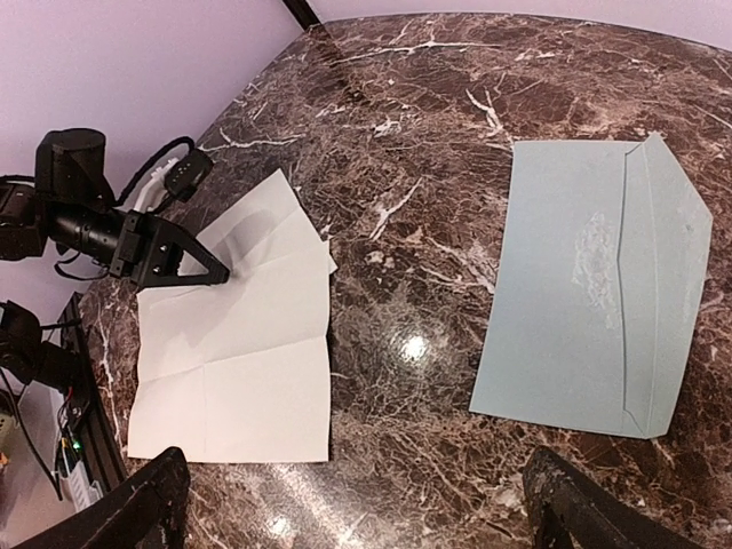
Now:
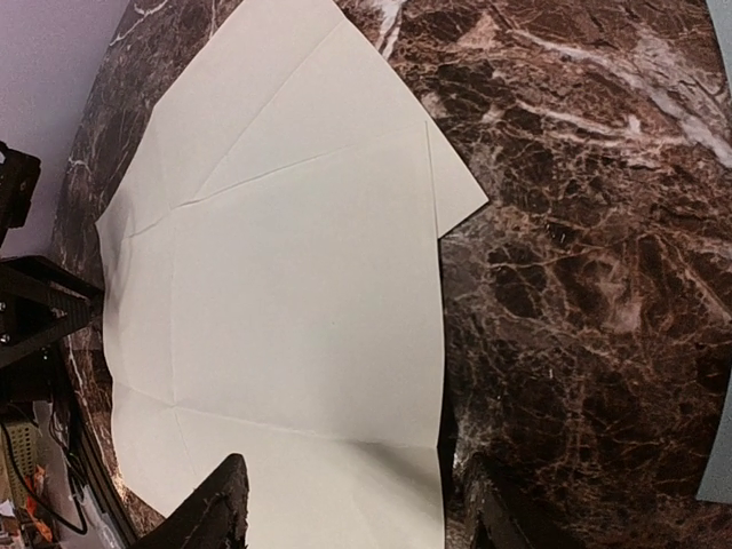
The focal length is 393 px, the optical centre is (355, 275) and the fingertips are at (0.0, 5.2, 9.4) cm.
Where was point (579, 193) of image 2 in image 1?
[433, 300]
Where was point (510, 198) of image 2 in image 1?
[410, 300]
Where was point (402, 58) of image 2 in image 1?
[382, 240]
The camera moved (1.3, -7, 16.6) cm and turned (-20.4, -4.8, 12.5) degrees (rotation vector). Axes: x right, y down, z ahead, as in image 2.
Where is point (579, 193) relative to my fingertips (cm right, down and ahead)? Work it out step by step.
Same point in image 1: (433, 300)
Lens distortion: too large to triangulate
Estimated depth ~ 8.4 cm
Right of the camera ~ 5.5 cm
Down from the camera ~ -2.0 cm
Offset = (right, down, depth) - fingertips = (5.5, -2.0, 8.4) - (0.0, 5.2, 9.4) = (5.5, -7.2, -1.0) cm
Would the fingertips close on that exact spot? no
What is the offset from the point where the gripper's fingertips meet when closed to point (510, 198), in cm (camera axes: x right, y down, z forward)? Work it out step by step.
Same point in image 1: (410, 300)
Lens distortion: too large to triangulate
Estimated depth ~ 9.5 cm
Right of the camera ~ 4.0 cm
Down from the camera ~ -2.0 cm
Offset = (right, down, depth) - fingertips = (4.0, -2.0, 9.5) - (0.0, 5.2, 9.4) = (4.0, -7.2, 0.1) cm
Would the fingertips close on that exact spot? no
